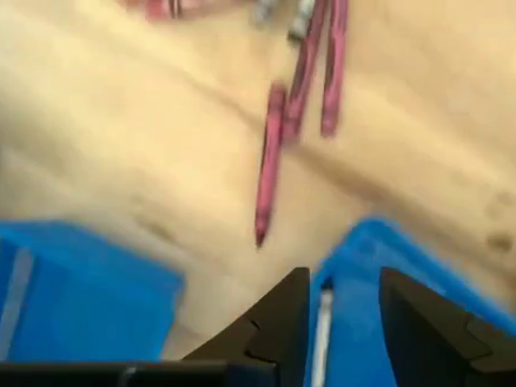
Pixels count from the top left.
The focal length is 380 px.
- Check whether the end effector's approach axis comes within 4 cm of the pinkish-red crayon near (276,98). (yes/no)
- No.
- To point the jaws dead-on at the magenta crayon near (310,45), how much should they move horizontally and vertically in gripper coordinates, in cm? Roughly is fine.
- 1 cm left, 7 cm up.
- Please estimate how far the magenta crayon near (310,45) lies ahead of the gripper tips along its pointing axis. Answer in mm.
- 125 mm.
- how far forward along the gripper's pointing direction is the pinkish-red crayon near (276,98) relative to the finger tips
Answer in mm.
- 121 mm.
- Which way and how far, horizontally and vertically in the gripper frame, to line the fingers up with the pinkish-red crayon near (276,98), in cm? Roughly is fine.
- 3 cm left, 4 cm up.
